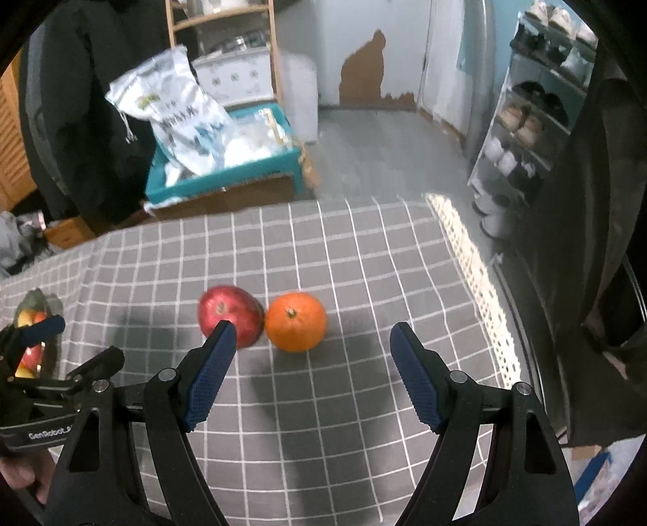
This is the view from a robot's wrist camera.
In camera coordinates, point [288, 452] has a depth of 19cm.
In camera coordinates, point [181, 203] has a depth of 48cm.
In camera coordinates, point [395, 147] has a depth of 114cm.
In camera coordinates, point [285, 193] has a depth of 56cm.
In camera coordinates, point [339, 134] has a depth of 122cm.
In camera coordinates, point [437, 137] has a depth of 125cm.
